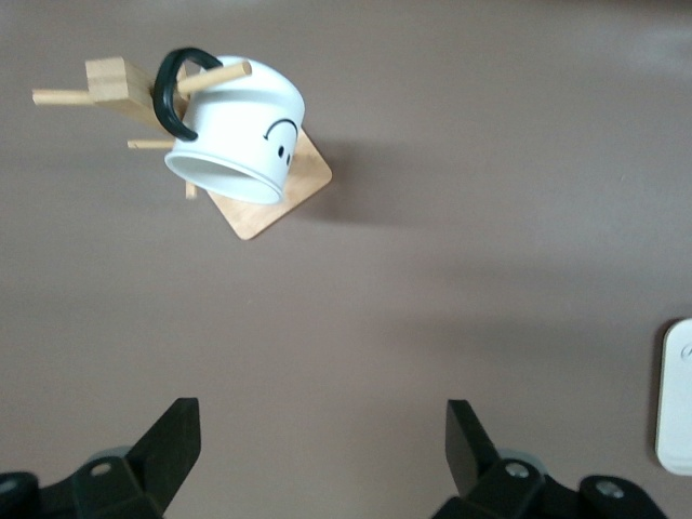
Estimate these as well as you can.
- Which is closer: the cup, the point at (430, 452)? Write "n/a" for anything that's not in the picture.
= cup
